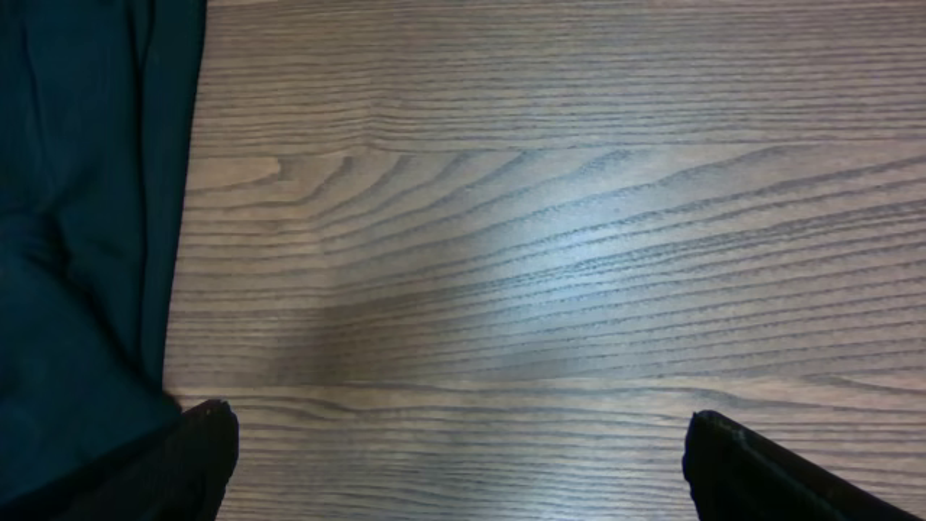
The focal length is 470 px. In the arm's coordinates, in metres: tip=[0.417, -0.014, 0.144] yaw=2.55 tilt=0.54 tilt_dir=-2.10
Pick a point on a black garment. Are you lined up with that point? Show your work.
Black garment: pixel (97, 55)
Going straight down, the gripper lands at: (471, 350)
Offset right in the picture ~ -0.201 m
Offset up in the picture ~ 0.153 m
Picture right, in the arm's axes = (cos(yaw), sin(yaw)) = (cos(2.55), sin(2.55)) = (-0.830, 0.558)
Picture up, in the arm's axes = (-sin(yaw), cos(yaw)) = (-0.558, -0.830)
Move = offset right * picture right + offset up * picture up = -0.201 * (-0.830, 0.558) + 0.153 * (-0.558, -0.830) = (0.081, -0.239) m
New position = tip + move = (0.417, -0.014) + (0.081, -0.239) = (0.498, -0.253) m
Length of the move = sqrt(0.081**2 + (-0.239)**2) = 0.252 m
Lined up (within 0.02 m)? 0.252 >= 0.02, so no
